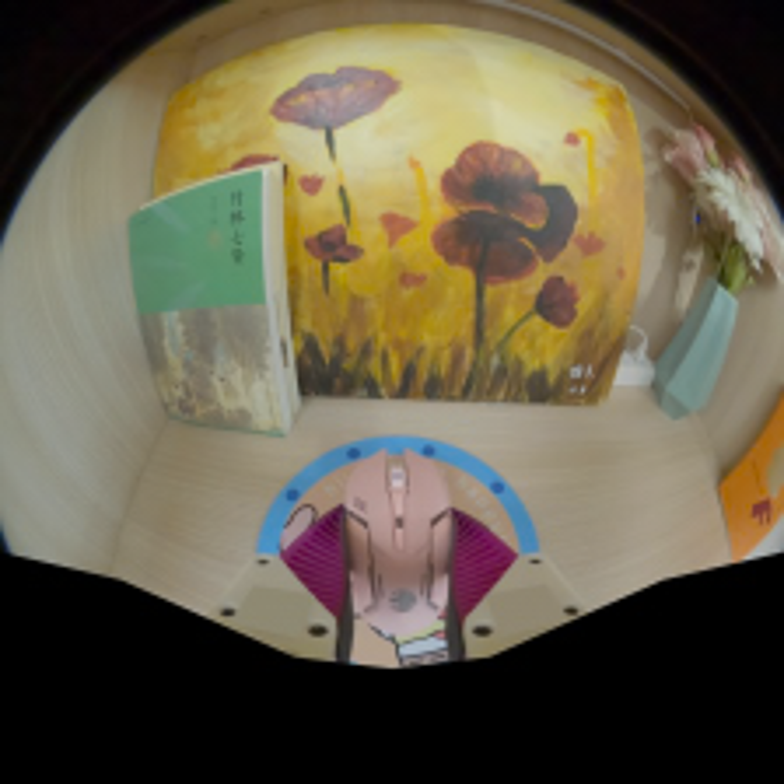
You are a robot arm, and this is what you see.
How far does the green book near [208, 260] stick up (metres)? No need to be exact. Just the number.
0.22
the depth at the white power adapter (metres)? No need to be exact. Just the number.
0.31
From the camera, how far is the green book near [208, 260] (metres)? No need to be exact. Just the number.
0.20
